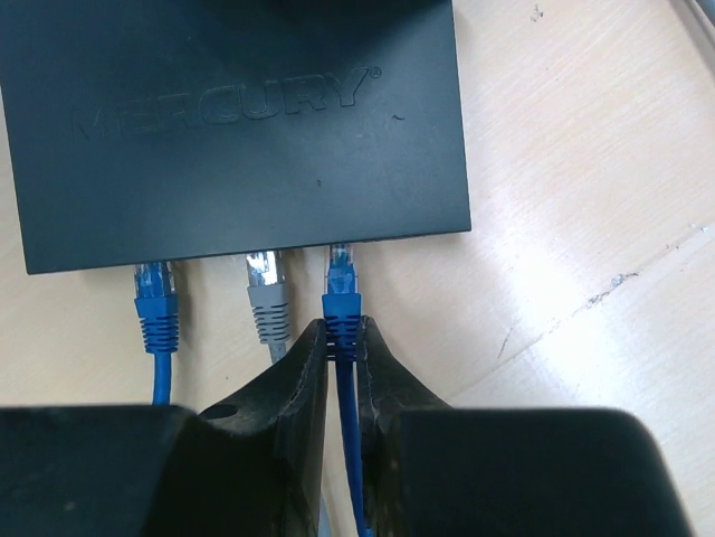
closer: the spot at pixel (x=525, y=255) or the spot at pixel (x=295, y=499): the spot at pixel (x=295, y=499)
depth reading for the spot at pixel (x=534, y=385): 16.7cm
the spot at pixel (x=678, y=226) distance from lens: 15.8cm
depth of the spot at pixel (x=629, y=264): 16.1cm
the spot at pixel (x=473, y=231) observed depth: 16.4cm
the spot at pixel (x=125, y=144) distance from viewpoint: 14.2cm
true distance the spot at pixel (x=125, y=144) to the spot at pixel (x=295, y=499): 12.5cm
